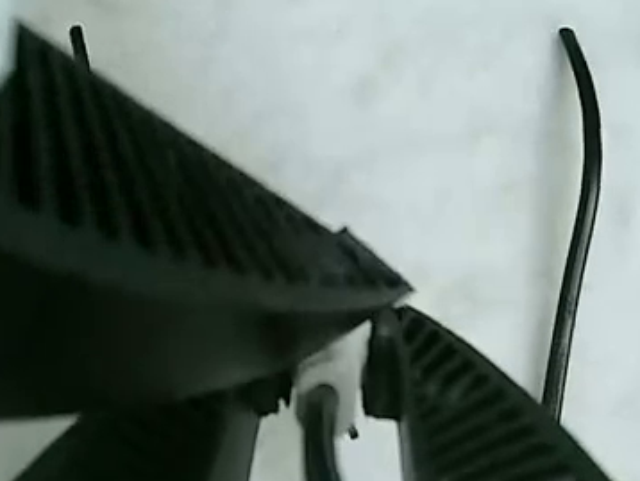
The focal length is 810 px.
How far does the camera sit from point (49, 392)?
0.065 meters

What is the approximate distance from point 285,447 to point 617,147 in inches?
5.05

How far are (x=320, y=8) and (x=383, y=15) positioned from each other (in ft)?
0.067

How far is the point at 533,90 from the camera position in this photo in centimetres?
24.5

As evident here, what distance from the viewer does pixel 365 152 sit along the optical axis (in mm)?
238

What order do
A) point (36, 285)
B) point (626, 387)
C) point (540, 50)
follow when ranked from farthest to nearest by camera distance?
point (540, 50)
point (626, 387)
point (36, 285)

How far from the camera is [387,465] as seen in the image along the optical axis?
0.685ft

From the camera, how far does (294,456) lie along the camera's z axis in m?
0.208

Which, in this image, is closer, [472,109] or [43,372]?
[43,372]

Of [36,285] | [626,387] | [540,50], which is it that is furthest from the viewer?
[540,50]

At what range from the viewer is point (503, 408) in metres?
0.099

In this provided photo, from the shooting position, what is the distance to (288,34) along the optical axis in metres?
0.253

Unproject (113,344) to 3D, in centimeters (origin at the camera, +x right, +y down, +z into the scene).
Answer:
(-1.6, 0.8, 6.6)

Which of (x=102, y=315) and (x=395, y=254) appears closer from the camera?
(x=102, y=315)

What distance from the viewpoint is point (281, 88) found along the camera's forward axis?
0.247 m

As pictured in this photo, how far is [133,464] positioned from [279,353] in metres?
0.020

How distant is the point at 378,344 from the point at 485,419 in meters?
0.023

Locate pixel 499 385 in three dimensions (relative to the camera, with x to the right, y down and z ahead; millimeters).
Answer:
(23, 18, 103)

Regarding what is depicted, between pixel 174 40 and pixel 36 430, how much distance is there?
0.121m

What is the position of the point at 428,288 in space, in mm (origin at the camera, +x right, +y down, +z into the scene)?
(30, 13, 224)

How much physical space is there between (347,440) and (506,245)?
69mm

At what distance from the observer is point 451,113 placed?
243 mm
